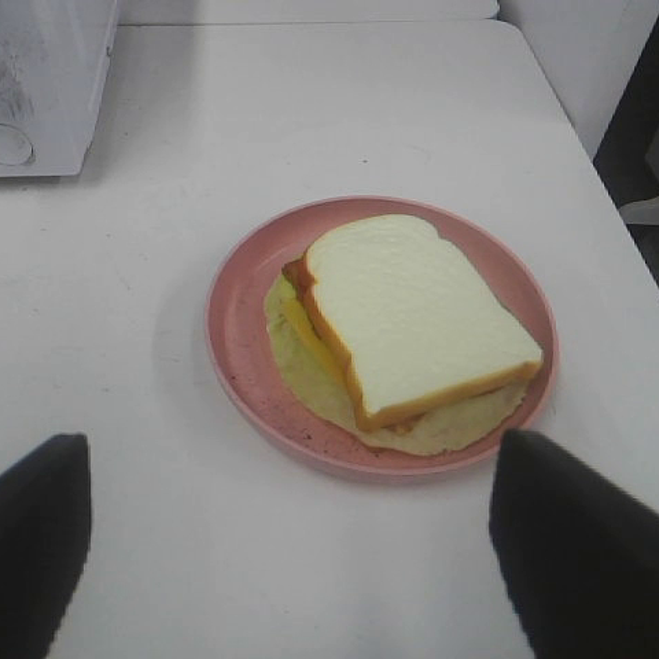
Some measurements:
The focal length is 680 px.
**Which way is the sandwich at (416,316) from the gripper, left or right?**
right

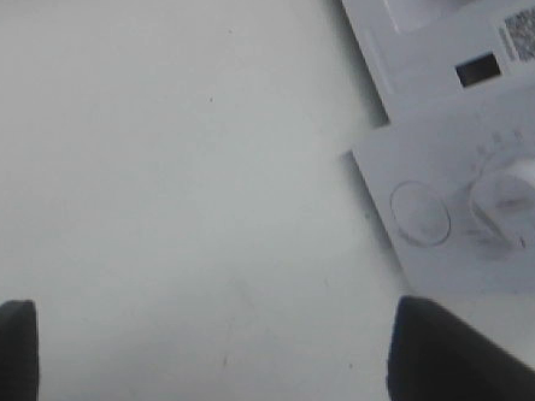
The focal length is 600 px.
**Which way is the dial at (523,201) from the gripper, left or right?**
right

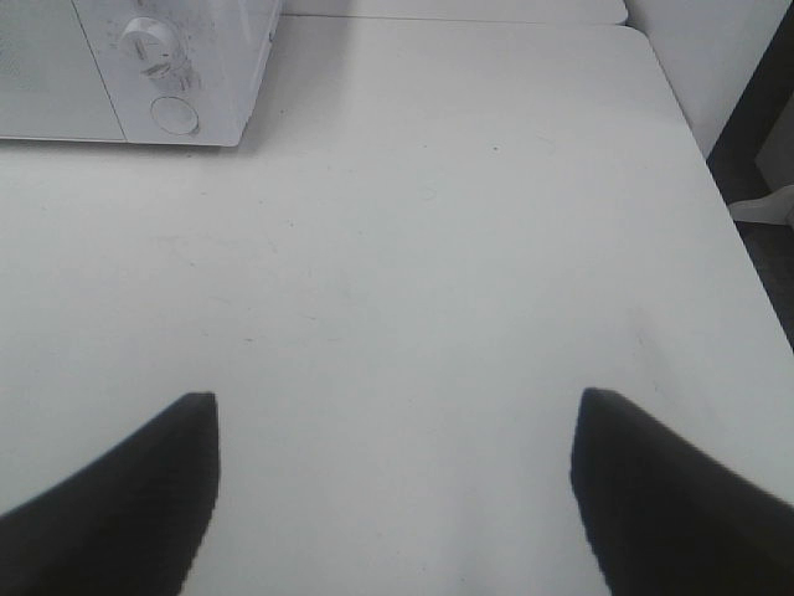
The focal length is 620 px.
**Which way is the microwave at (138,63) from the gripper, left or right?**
left

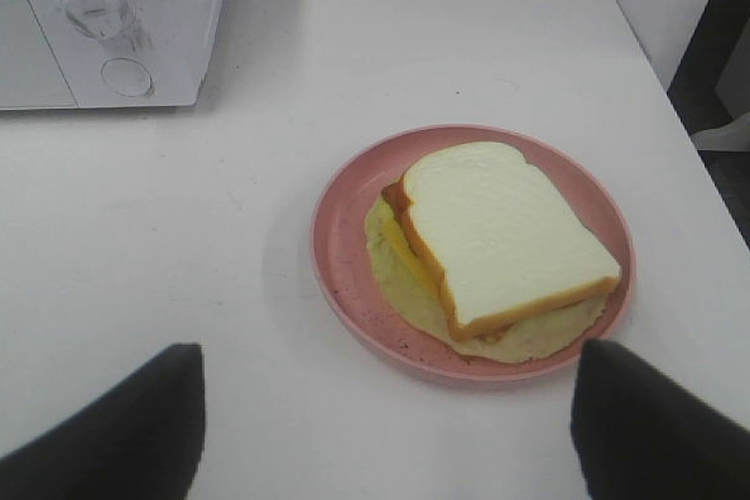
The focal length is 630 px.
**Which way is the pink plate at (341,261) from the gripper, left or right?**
left

